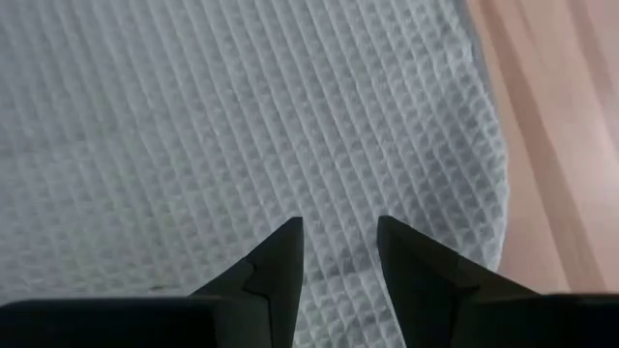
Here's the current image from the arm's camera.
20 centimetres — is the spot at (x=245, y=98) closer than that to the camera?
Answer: Yep
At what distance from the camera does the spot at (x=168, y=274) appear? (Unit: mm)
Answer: Roughly 141 millimetres from the viewpoint.
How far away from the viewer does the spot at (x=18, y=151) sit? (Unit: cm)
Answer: 14.0 centimetres.
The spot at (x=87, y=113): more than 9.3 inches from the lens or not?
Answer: Nope
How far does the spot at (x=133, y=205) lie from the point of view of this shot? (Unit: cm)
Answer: Around 14.3 centimetres.
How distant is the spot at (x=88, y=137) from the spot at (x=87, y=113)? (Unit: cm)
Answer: Around 1.1 centimetres.
